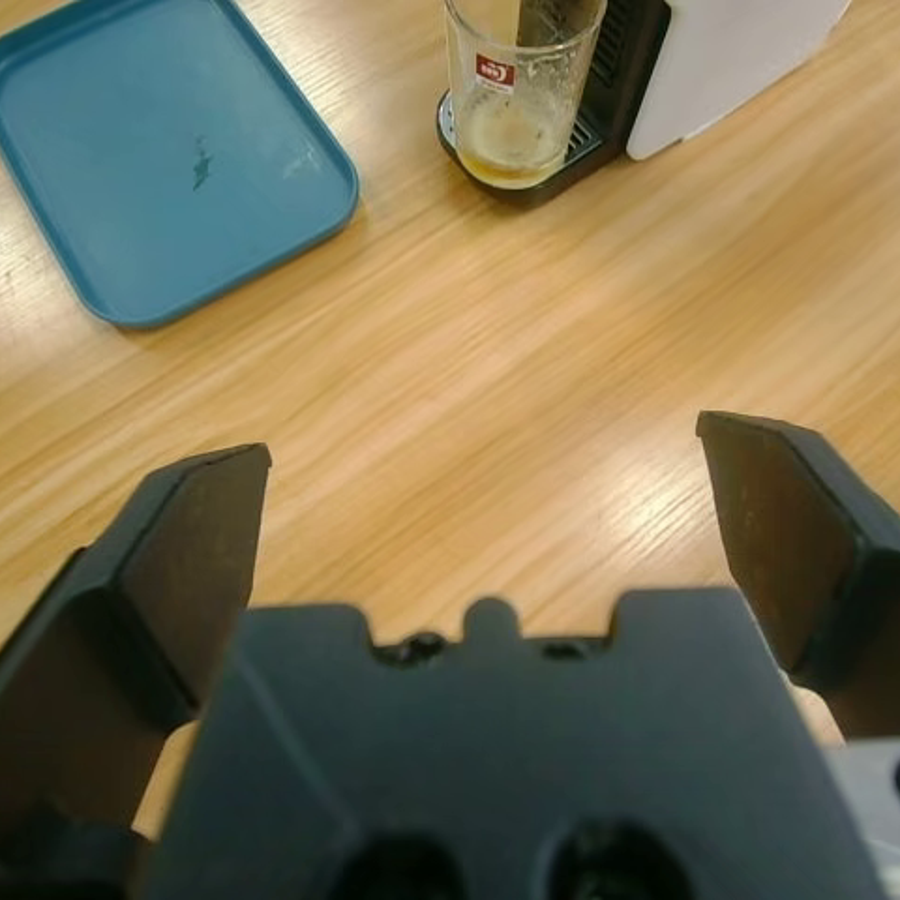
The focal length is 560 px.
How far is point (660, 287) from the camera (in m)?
0.34
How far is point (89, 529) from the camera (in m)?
0.29
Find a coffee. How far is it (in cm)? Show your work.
Position in the image: (514, 141)
Edge pixels: (458, 138), (565, 138)
Size in the image = 565 - 458 = 107 px
Physical size ≈ 5.7 cm
Distance from the camera = focal length × physical size / size in the image = 560 × 5.7 / 107 = 29.8 cm
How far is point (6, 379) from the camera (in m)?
0.30
